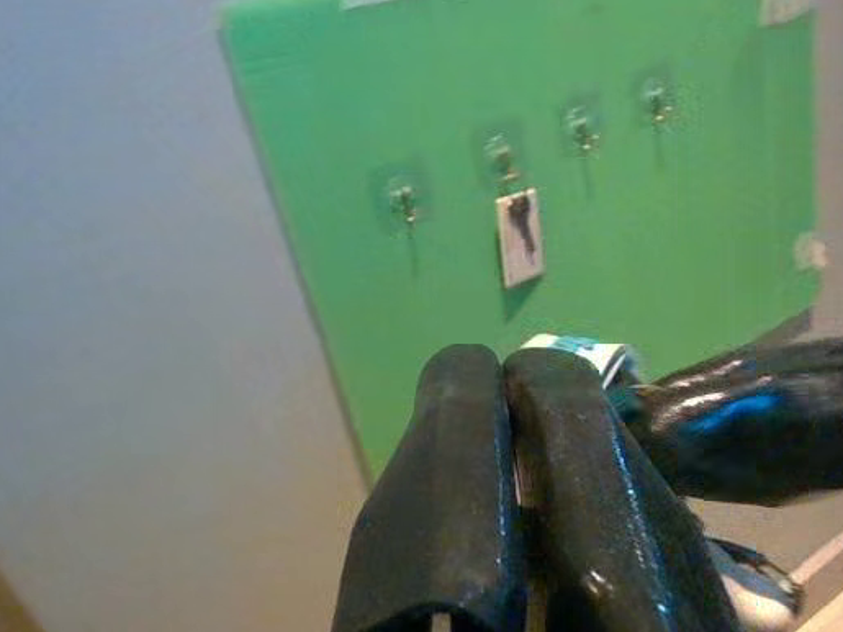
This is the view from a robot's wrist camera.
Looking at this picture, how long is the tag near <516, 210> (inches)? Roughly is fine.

3 inches

